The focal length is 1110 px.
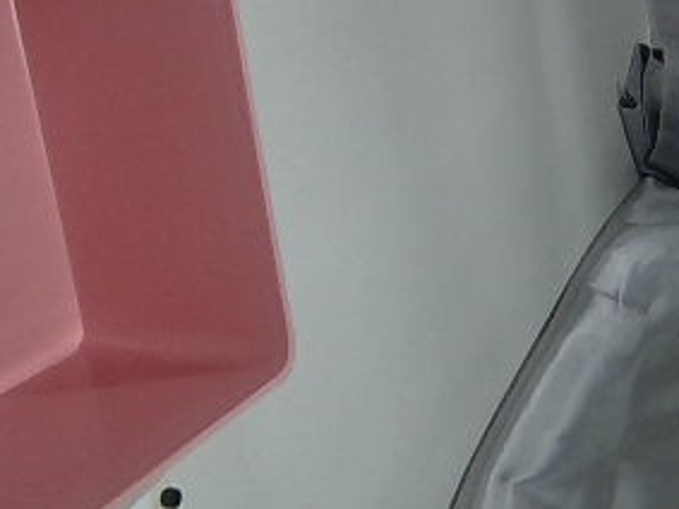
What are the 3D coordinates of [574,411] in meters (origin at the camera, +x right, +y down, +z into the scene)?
(0.201, 0.135, 0.955)

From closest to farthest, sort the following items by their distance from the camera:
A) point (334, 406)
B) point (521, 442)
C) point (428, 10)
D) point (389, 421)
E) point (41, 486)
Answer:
point (41, 486)
point (334, 406)
point (389, 421)
point (428, 10)
point (521, 442)

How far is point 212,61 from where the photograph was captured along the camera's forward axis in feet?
1.33

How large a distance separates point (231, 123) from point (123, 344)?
0.373 ft

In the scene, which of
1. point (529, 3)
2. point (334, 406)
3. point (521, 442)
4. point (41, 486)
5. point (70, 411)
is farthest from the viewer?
point (529, 3)

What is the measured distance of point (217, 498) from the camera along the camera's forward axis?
56.1 cm

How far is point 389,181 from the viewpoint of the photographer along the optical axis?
74.3cm

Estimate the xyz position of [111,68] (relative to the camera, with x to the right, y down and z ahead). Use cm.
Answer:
(-8.8, -7.2, 42.5)

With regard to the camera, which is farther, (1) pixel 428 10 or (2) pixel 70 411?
(1) pixel 428 10

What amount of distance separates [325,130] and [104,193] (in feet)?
0.79

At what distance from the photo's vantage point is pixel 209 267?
1.428 ft

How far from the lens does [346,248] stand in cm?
68.7

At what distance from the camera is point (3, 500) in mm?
351

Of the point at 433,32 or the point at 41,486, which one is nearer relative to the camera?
the point at 41,486

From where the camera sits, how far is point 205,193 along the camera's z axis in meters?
0.42

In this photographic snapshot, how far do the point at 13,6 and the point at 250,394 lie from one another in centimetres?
18.0

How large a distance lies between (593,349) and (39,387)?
689 mm

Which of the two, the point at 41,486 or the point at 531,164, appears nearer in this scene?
the point at 41,486

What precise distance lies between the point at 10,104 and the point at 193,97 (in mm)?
77

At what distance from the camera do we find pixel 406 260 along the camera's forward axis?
2.507 ft

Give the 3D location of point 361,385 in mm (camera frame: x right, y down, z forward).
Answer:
(13, 83, 701)

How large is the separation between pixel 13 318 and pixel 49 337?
0.02 metres

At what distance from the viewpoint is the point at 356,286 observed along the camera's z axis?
69.9 cm
